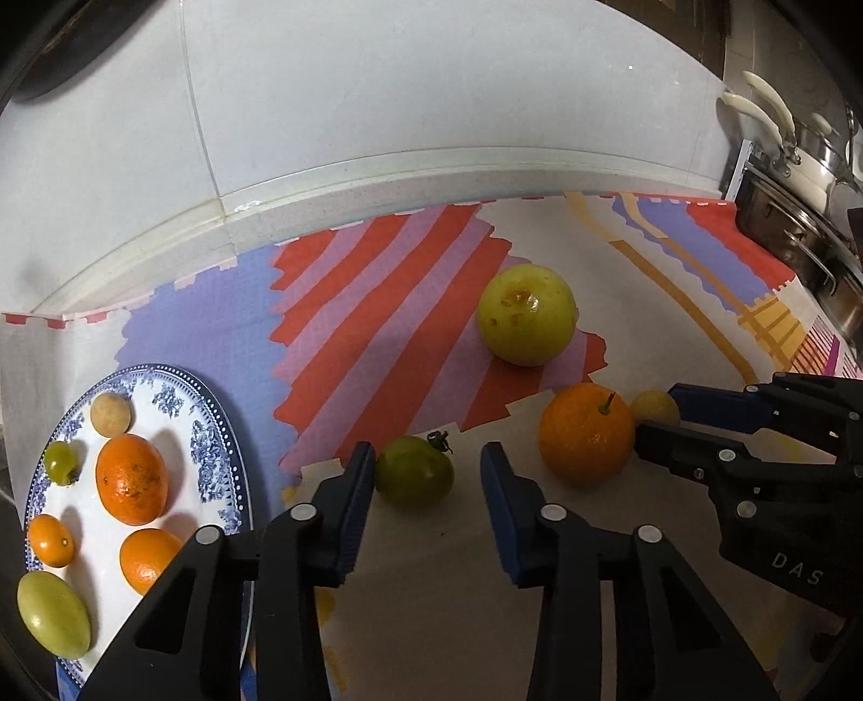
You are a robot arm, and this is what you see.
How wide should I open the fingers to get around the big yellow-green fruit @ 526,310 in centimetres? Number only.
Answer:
4.6
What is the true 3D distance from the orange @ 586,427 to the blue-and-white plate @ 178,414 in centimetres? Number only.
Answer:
18.8
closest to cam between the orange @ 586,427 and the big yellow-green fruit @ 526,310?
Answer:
orange
